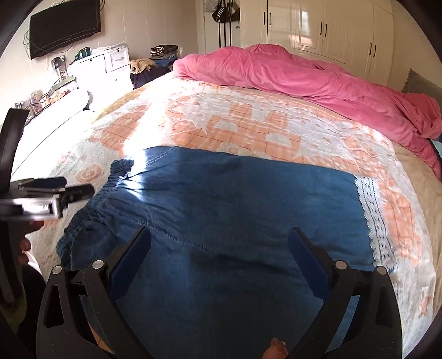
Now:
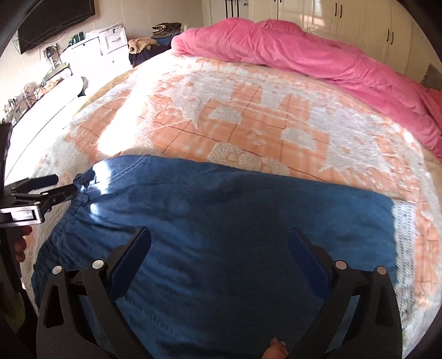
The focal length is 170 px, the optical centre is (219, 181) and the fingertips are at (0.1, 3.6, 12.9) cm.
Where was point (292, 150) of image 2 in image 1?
[273, 146]
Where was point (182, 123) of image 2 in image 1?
[195, 130]
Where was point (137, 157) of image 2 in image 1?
[169, 148]
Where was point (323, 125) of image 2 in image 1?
[297, 130]
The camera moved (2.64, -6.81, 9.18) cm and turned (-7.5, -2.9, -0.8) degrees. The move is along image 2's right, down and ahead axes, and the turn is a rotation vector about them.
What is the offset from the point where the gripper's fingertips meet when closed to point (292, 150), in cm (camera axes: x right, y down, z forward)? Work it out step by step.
In image 1: (273, 146)
Lens distortion: small
With the camera's turn undone = (273, 146) rotated by (7.5, 2.9, 0.8) degrees = (286, 122)
Disparity in y = 122 − 150 = -28 px
Pixels from centre = 122 − 181 = -59 px
Depth = (focal length × move down − pixels from centre × move ahead) ÷ disparity = (170 × (-6.81) − (-59) × 9.18) ÷ (-28) = (-1157.7 − (-541.62)) ÷ (-28) = -616.08 ÷ (-28) = 22.0 cm
Right of the camera ≈ 10.2 cm
Down from the camera ≈ -4.4 cm
Offset = (right, down, depth) − fingertips = (10.2, -4.4, 22.0) − (0.1, 3.6, 12.9) = (10.1, -8.0, 9.1) cm
Between the fingers? no
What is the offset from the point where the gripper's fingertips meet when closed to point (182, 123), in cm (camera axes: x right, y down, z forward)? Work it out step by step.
In image 1: (195, 130)
Lens distortion: small
With the camera's turn undone = (195, 130) rotated by (7.5, 2.9, 0.8) degrees = (204, 105)
Disparity in x = 204 − 182 = 22 px
Pixels from centre = 204 − 219 = -15 px
Depth = (focal length × move right − pixels from centre × move ahead) ÷ disparity = (170 × 2.64 − (-15) × 9.18) ÷ 22 = (448.8 − (-137.7)) ÷ 22 = 586.5 ÷ 22 = 26.7 cm
Right of the camera ≈ -6.2 cm
Down from the camera ≈ -9.6 cm
Offset = (right, down, depth) − fingertips = (-6.2, -9.6, 26.7) − (0.1, 3.6, 12.9) = (-6.3, -13.2, 13.8) cm
Between the fingers? no
